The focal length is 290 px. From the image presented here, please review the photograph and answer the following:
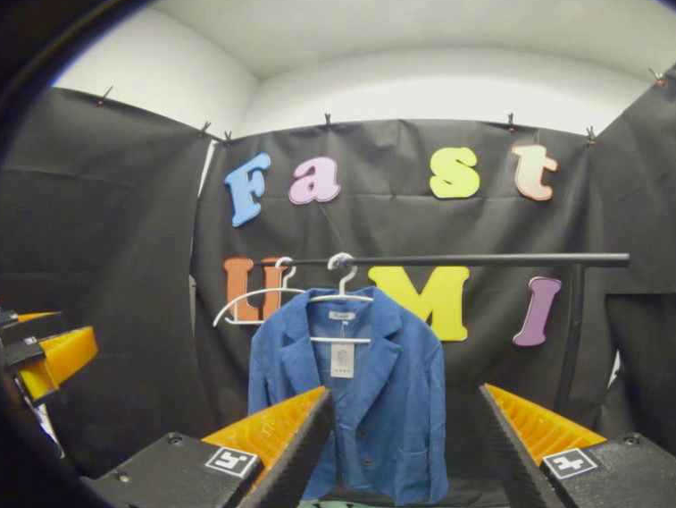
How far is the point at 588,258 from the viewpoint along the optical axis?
239 mm

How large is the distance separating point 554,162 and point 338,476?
1499 mm

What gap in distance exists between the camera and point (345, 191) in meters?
1.163

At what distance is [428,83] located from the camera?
1.454 metres

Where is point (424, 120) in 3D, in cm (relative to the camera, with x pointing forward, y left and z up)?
(112.5, -35.0, 69.9)

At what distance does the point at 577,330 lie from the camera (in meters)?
0.242

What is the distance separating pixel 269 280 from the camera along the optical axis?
1.179 metres

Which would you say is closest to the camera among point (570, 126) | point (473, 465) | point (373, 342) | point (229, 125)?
point (373, 342)

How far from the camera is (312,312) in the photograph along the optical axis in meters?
0.616

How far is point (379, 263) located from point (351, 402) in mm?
364

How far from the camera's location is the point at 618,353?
0.640m

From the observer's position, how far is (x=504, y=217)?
0.937m

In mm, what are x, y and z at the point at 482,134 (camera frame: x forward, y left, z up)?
(1040, -593, 620)

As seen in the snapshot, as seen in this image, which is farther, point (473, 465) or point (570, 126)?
point (570, 126)

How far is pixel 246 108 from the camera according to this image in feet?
6.646

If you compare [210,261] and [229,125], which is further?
[229,125]

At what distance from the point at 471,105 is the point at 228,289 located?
1.661 m

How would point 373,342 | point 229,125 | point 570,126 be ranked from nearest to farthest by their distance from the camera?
point 373,342 < point 570,126 < point 229,125

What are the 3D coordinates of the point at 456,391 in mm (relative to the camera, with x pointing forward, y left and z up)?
(881, -421, -583)

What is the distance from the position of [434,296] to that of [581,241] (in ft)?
2.141

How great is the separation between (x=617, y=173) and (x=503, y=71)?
1156 mm

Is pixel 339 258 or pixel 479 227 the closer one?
pixel 339 258

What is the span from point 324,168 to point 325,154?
0.293 feet
